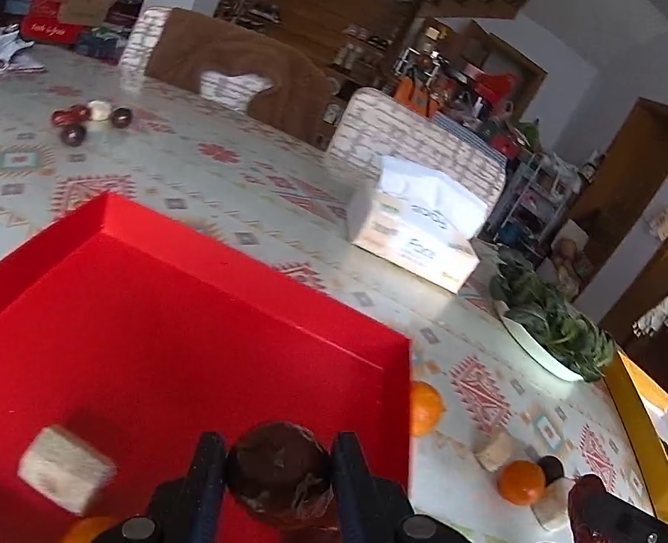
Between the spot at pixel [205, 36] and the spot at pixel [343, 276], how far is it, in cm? approx. 72.1 centimetres
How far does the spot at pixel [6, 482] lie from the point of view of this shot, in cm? approx. 12.4 centimetres
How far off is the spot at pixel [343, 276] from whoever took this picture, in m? approx. 0.403 metres
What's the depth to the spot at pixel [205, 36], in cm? approx. 82.2 centimetres
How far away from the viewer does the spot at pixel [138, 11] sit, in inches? approx. 85.5 inches
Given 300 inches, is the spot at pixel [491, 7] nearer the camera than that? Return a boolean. true
